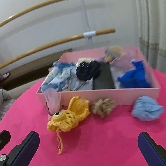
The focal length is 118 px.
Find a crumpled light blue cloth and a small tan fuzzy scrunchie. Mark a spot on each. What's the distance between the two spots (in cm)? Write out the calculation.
Crumpled light blue cloth: at (146, 108), depth ≈ 20.2 cm
Small tan fuzzy scrunchie: at (103, 106), depth ≈ 23.6 cm
Gap across the image ≈ 7.8 cm
Depth gap = 23.6 − 20.2 = 3.4 cm
Distance = √(gap across the image² + depth gap²) = √(7.8² + 3.4²) = 8.5 cm
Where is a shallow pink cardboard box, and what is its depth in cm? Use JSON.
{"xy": [108, 96], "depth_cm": 24.5}
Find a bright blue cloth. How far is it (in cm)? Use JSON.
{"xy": [135, 77], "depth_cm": 25.4}
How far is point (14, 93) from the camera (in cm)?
136.6
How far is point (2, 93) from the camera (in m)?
0.60
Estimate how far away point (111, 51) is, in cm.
31.2
